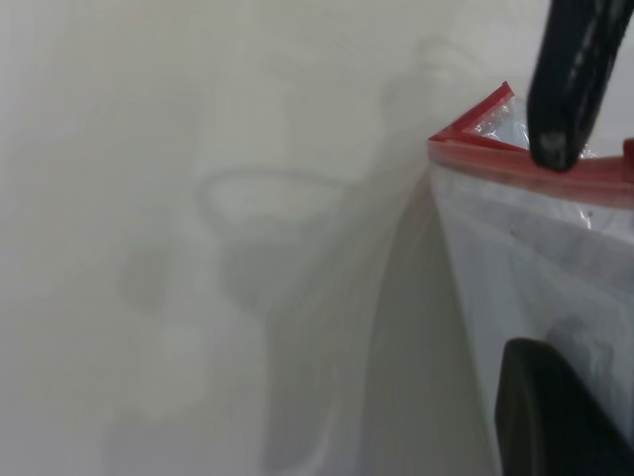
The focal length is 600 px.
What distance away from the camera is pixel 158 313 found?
23.5 cm

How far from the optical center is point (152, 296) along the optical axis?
9.42 inches

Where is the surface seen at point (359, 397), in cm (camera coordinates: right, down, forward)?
(1.4, 5.8, 23.4)

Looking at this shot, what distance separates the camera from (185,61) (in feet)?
1.05

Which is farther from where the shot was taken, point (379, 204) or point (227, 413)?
point (379, 204)

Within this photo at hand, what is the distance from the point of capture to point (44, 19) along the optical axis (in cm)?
31.9

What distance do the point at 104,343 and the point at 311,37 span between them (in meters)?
0.21

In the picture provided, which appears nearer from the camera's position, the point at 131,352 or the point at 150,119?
the point at 131,352

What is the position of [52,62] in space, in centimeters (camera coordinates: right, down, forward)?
(-13.4, -9.0, 30.3)

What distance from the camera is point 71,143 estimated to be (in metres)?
0.28

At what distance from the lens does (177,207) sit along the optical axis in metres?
0.27

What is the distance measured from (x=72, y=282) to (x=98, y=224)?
29mm

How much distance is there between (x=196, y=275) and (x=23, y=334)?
0.07 meters

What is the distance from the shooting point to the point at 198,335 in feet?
0.76

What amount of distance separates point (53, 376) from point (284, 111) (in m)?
0.17

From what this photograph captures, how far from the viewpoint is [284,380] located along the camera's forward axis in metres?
0.23
